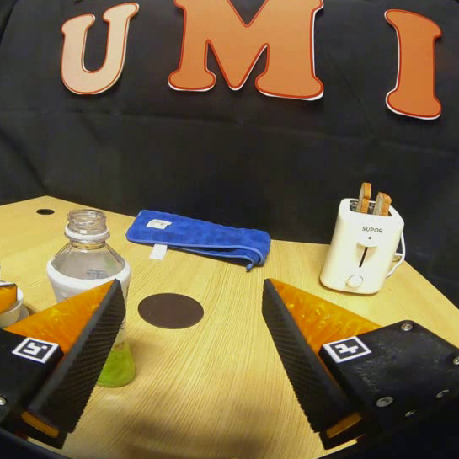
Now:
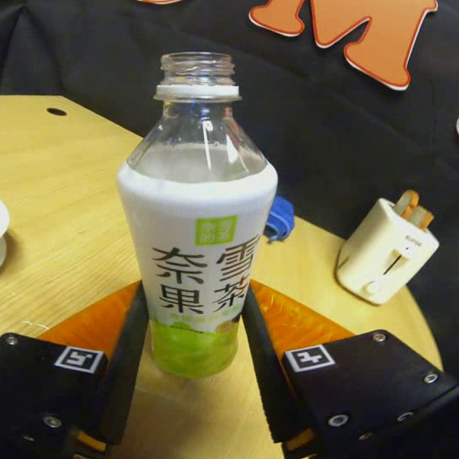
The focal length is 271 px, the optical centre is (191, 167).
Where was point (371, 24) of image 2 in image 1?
[270, 50]
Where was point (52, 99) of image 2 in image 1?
[39, 201]
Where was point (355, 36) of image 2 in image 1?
[260, 67]
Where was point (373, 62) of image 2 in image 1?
[284, 85]
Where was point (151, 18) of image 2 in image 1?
[94, 108]
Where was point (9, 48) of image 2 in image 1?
out of view
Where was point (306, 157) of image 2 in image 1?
[263, 188]
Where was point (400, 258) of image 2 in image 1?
[368, 249]
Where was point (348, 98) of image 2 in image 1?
[275, 125]
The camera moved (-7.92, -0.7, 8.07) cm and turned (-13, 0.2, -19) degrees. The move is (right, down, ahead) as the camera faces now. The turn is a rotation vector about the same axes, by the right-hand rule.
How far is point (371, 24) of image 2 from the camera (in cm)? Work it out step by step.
Match in image 1: (270, 50)
Lens distortion: too large to triangulate
Depth ≈ 36.7 cm
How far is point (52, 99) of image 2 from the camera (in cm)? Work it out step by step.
Match in image 1: (39, 201)
Lens distortion: too large to triangulate
Depth ≈ 75.3 cm
